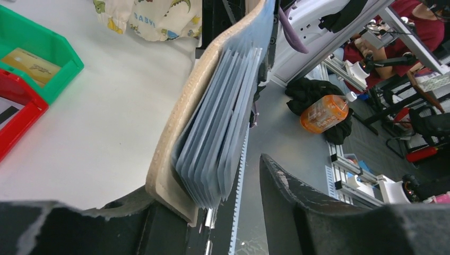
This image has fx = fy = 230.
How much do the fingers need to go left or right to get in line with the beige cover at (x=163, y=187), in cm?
2.0 to the left
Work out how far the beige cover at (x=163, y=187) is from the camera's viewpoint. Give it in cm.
7.7
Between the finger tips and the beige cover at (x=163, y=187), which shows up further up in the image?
the finger tips
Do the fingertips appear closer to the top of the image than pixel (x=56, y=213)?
yes
